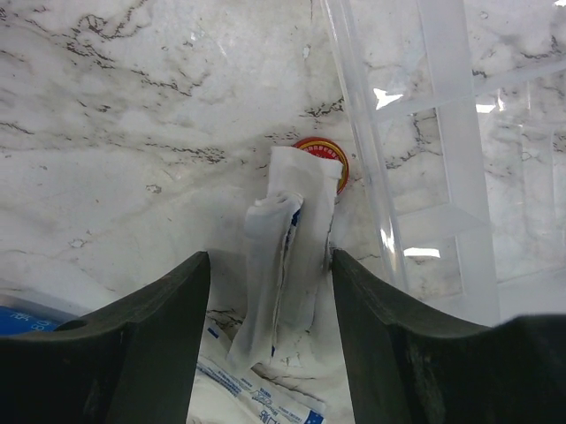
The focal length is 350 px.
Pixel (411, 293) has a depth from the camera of sixteen centimetres.
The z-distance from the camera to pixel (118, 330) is seven centimetres.
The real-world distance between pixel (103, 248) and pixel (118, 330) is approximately nine centimetres.
